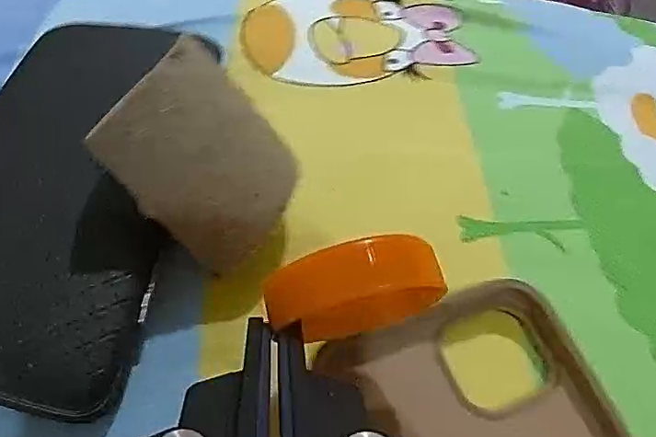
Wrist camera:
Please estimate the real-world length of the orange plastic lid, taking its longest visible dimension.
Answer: About 1.4 inches.
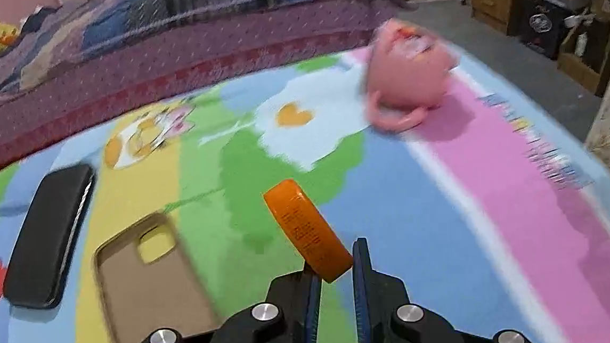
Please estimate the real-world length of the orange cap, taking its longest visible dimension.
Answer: About 1.4 inches.
